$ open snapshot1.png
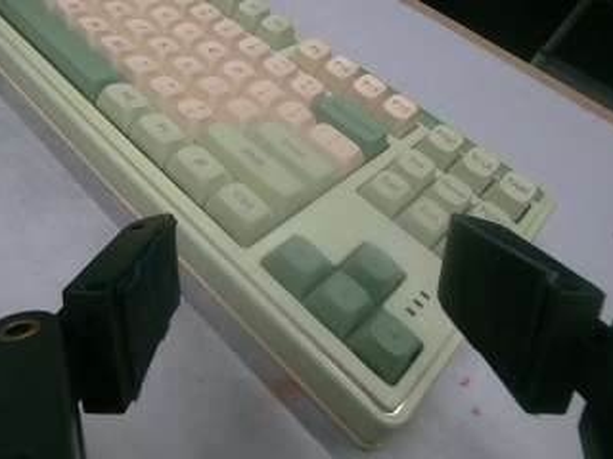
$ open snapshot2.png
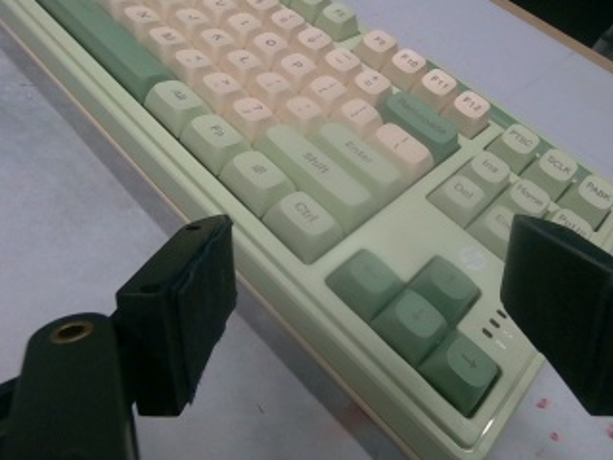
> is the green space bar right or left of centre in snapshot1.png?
Left.
